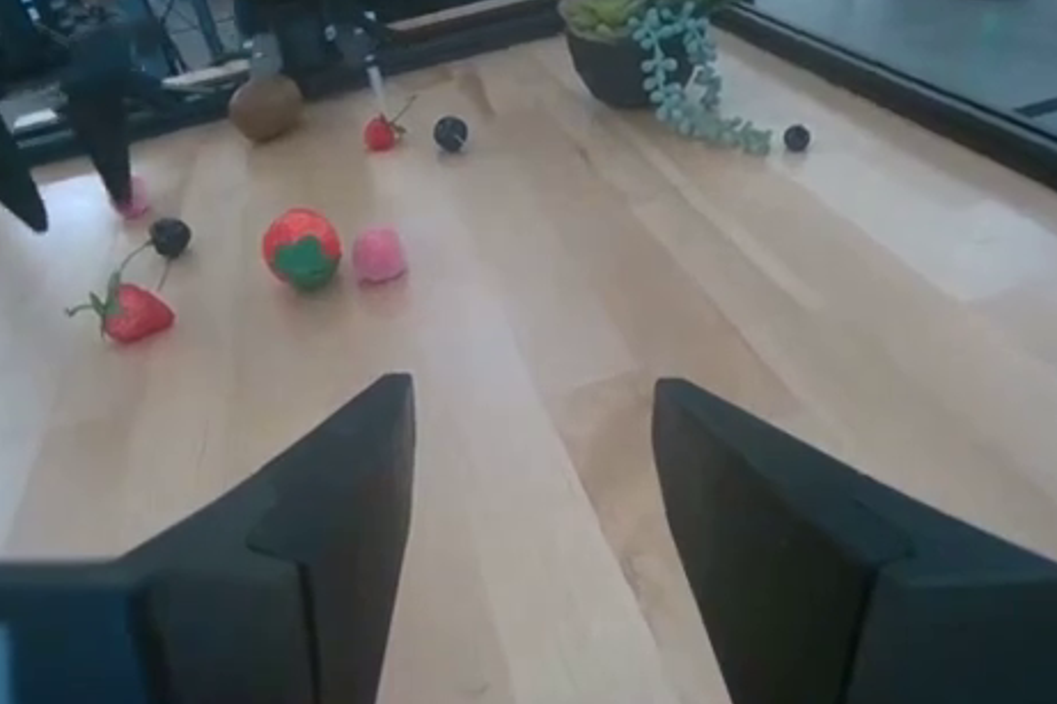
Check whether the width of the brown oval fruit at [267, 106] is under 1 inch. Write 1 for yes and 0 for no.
0
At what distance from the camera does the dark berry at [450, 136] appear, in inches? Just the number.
20.8
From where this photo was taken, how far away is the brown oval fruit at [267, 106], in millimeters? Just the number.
608
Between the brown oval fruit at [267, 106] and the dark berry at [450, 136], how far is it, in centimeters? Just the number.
17.6
